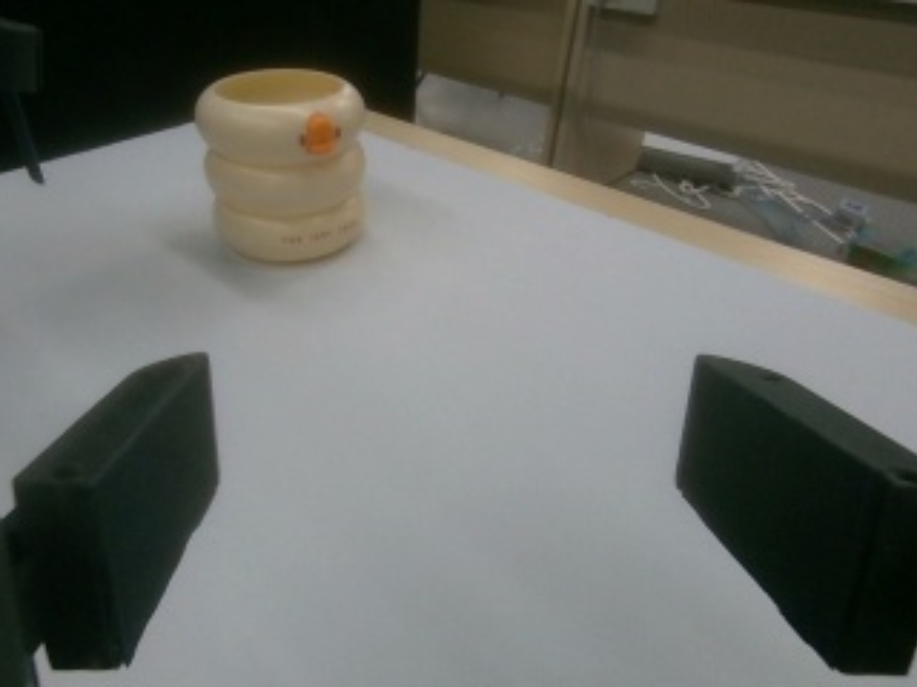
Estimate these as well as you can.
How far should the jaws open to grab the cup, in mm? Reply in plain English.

The width across the cup works out to 99 mm.

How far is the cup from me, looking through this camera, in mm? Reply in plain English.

Relative to the camera, the cup sits at a depth of 345 mm.

